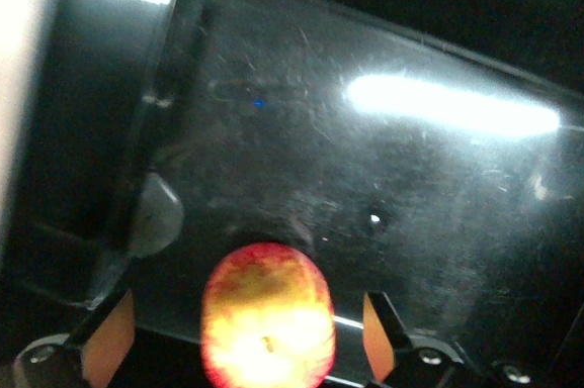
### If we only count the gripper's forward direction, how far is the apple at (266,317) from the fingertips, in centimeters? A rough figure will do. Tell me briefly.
To be level with the apple at (266,317), the gripper must still advance 1 cm.

